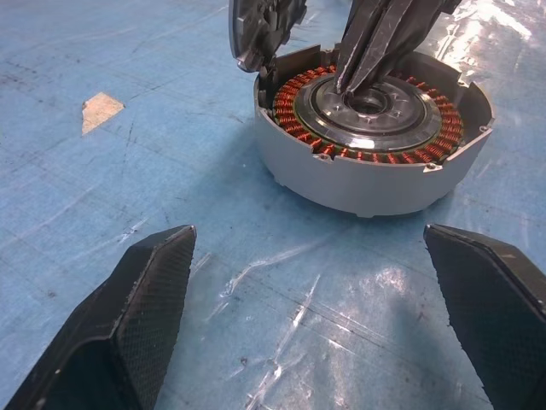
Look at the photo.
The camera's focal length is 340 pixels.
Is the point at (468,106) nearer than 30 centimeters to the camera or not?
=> Yep
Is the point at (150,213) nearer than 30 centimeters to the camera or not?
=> Yep
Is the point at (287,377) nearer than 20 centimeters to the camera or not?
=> Yep
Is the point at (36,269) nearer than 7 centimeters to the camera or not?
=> Nope
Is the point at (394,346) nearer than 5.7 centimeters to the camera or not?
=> Nope
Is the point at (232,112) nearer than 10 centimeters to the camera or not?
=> Nope
